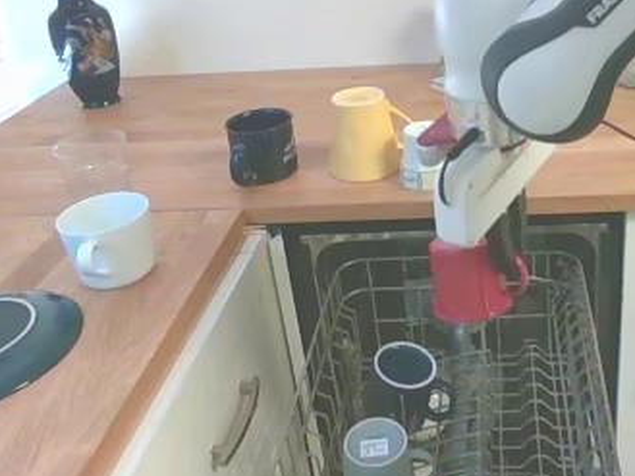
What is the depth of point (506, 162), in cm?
74.3
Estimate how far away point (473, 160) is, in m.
0.69
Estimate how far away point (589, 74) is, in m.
0.55
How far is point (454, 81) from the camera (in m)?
0.70
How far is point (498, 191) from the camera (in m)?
0.73
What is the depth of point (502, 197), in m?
0.74
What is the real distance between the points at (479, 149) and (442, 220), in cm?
7.4
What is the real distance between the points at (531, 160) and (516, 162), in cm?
3.5
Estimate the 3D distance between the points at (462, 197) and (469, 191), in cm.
0.9
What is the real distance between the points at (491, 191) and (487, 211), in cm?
1.8
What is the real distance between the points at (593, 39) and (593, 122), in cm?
6.8
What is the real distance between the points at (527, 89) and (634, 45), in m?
0.08
